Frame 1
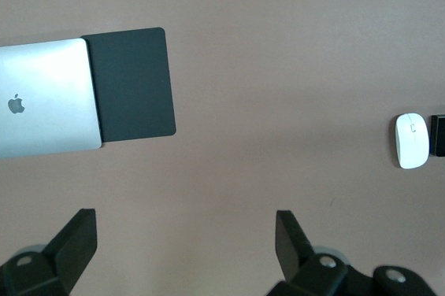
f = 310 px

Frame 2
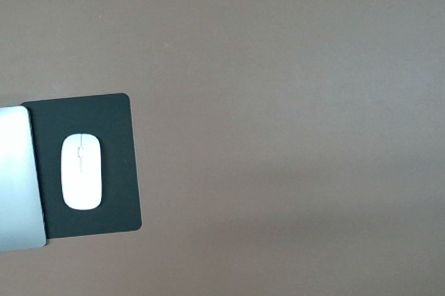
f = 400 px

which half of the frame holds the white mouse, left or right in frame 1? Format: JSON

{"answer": "right"}

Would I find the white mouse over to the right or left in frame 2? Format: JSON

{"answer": "left"}

